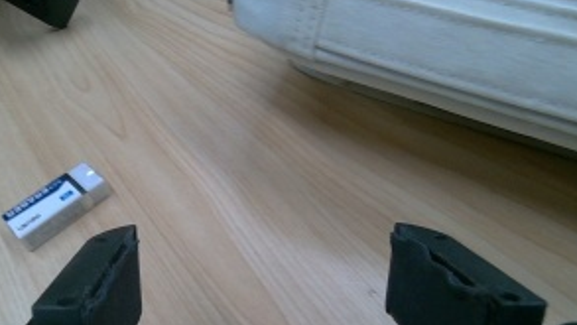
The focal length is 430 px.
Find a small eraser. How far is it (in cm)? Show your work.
Pixel: (58, 203)
Edges: (14, 235), (97, 175)
Span in the image = √((97 - 14)² + (235 - 175)²) = 102 px
True span ≈ 4.2 cm
Distance = focal length × true span / span in the image = 430 × 4.2 / 102 = 17.7 cm
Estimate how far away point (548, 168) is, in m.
0.185
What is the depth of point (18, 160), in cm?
21.4
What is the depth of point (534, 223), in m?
0.170
